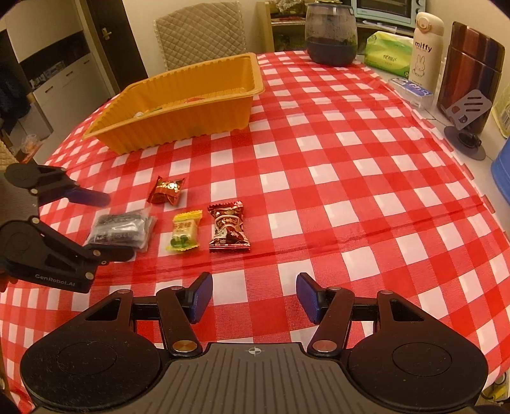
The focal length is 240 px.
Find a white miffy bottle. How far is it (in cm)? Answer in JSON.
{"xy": [426, 51], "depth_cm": 28.1}
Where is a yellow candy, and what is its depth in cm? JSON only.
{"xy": [185, 230], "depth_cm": 21.5}
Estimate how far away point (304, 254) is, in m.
0.197
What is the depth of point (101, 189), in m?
0.293
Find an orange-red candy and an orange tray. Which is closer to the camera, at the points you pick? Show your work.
Orange-red candy: at (166, 190), depth ≈ 24.4 cm
Orange tray: at (191, 117), depth ≈ 28.2 cm
Comparison: 24.4 < 28.2
Answer: orange-red candy
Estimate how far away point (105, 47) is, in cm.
201.6
